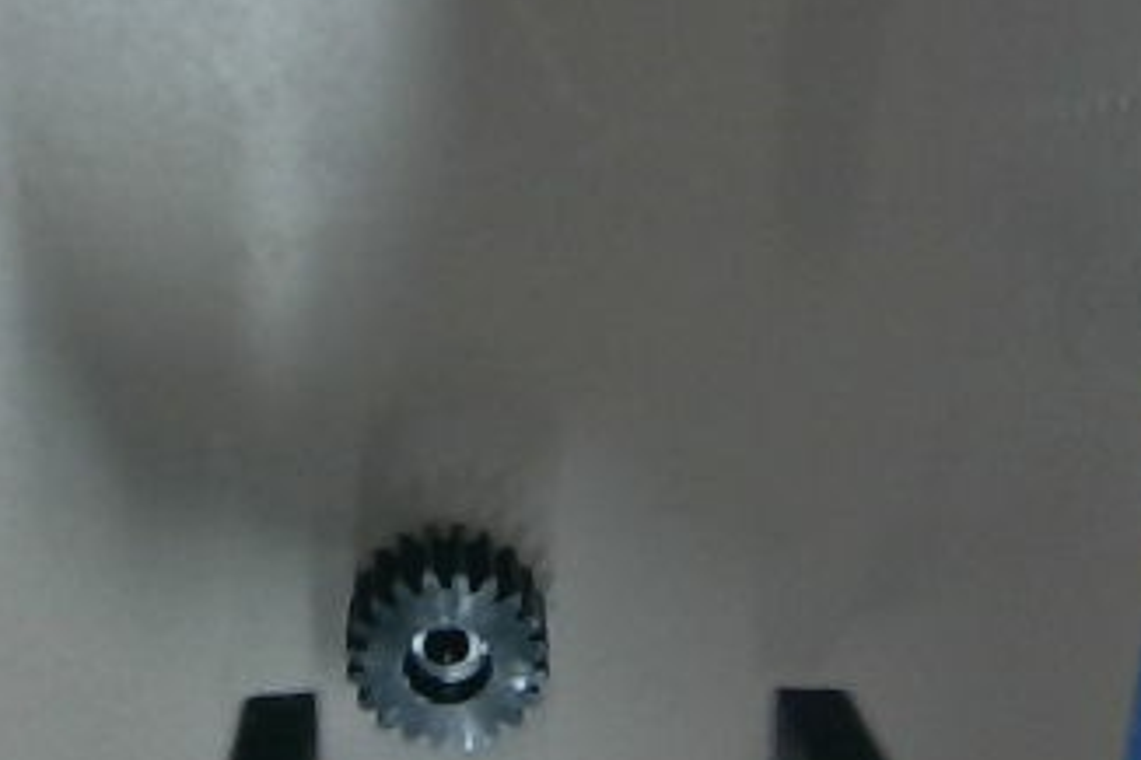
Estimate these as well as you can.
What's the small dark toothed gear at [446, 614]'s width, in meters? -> 0.021
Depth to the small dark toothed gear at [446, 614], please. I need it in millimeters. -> 171
